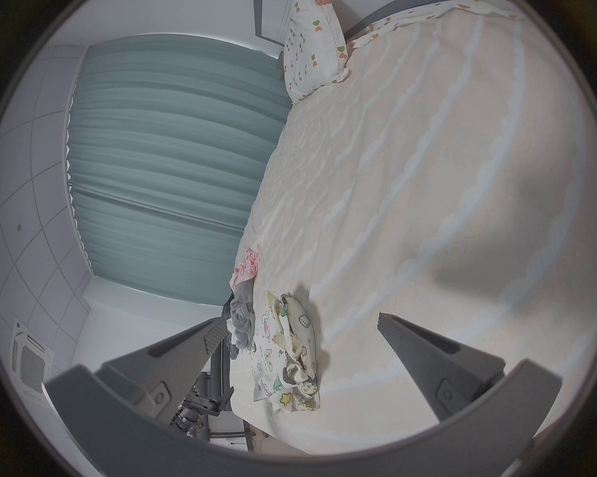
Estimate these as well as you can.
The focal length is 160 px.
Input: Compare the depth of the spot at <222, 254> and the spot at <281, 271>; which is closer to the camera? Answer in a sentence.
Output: Of the spot at <222, 254> and the spot at <281, 271>, the one in front from the camera's view is the spot at <281, 271>.
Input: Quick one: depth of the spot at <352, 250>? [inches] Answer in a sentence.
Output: The spot at <352, 250> has a depth from the camera of 8.4 in.
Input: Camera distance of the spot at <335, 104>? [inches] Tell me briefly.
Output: The spot at <335, 104> sits 13.6 in from the camera.
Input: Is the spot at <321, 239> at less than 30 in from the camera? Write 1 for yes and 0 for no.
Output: 1
